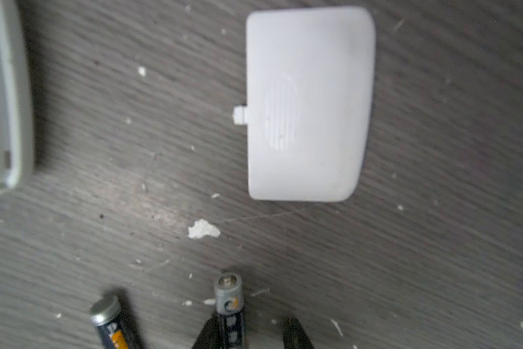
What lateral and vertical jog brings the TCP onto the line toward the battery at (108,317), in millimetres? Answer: left by 51 mm, up by 12 mm
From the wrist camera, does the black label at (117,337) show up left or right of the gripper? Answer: left
